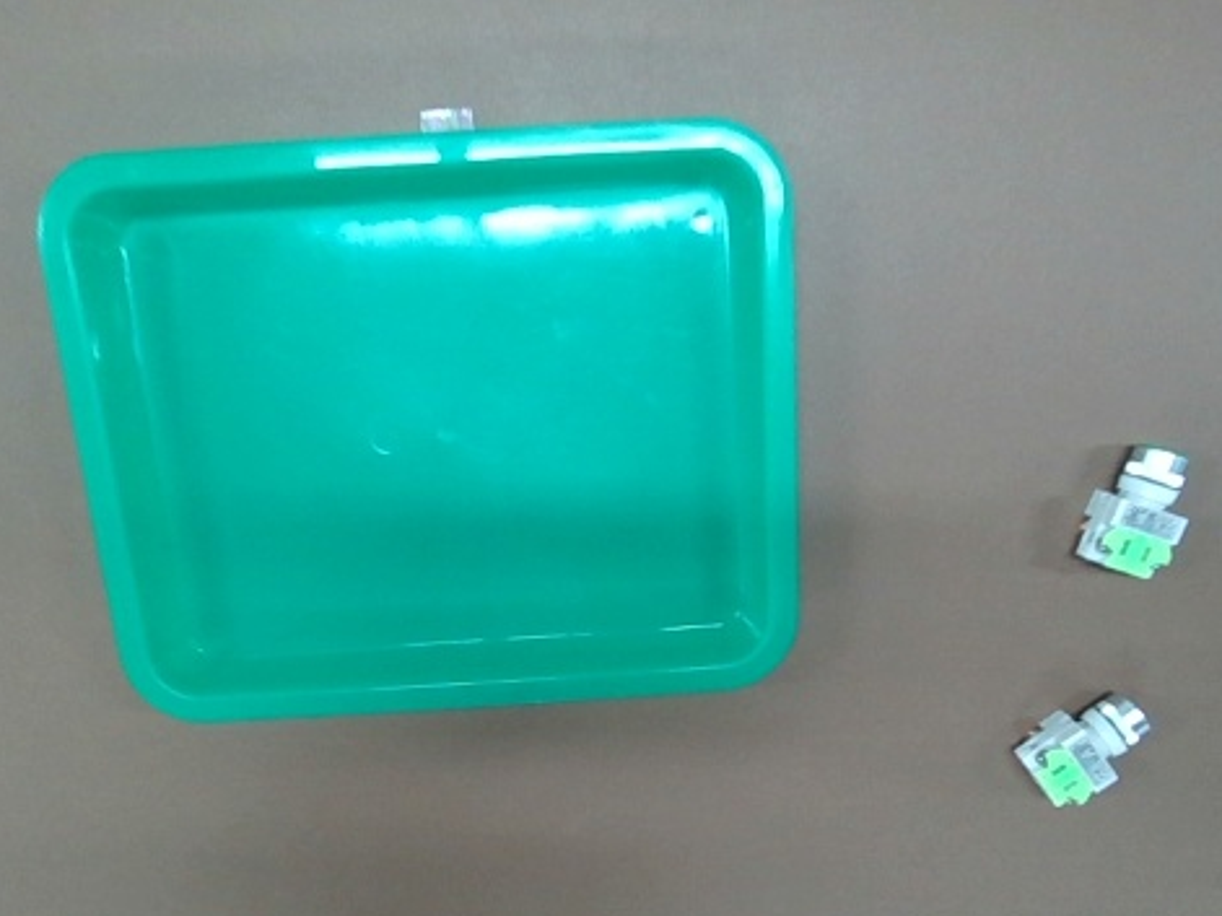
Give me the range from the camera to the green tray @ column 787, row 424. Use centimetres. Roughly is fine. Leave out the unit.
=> 48
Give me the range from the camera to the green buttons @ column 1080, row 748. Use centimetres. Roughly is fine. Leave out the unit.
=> 52
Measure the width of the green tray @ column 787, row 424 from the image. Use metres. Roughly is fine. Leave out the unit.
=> 0.33
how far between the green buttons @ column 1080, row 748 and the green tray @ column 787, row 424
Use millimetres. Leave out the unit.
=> 232
